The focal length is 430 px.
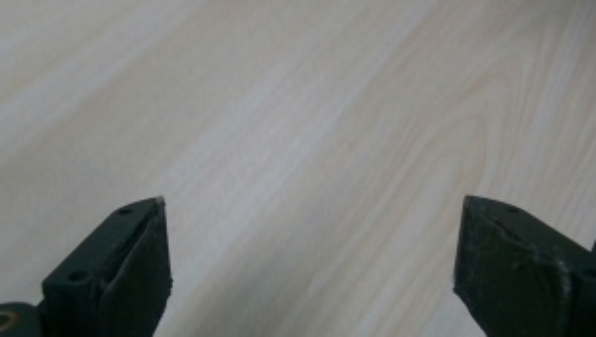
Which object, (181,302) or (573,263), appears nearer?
(573,263)

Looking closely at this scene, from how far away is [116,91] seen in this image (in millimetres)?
166

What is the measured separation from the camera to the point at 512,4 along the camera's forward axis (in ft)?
0.74

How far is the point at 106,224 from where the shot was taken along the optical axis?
0.08 m

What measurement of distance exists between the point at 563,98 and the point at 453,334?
4.97 inches

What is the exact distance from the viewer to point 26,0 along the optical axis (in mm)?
179

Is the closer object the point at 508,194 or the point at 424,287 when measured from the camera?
the point at 424,287

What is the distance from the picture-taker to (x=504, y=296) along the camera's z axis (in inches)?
3.20

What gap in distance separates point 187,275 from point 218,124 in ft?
0.20

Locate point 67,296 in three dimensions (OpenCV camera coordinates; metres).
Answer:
(-0.035, 0.020, 0.063)

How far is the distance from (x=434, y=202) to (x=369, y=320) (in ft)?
0.17

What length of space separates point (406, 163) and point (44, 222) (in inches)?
5.27

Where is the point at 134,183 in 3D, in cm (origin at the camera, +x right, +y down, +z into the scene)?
(-5.8, 0.5, 14.9)

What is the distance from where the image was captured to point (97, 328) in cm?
6.4

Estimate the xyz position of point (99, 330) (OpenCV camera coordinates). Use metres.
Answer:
(-0.031, 0.025, 0.064)

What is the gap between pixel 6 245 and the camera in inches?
5.20

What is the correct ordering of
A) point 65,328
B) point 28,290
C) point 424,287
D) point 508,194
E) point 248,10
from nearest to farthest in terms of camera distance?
point 65,328, point 28,290, point 424,287, point 508,194, point 248,10

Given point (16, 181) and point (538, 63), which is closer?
point (16, 181)

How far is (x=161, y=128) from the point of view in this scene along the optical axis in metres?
0.16

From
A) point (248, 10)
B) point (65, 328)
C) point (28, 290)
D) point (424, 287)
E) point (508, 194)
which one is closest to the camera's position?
point (65, 328)

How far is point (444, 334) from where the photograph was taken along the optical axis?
14.2 cm

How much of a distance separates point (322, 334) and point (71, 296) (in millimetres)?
91

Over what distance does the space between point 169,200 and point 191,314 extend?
4.0cm
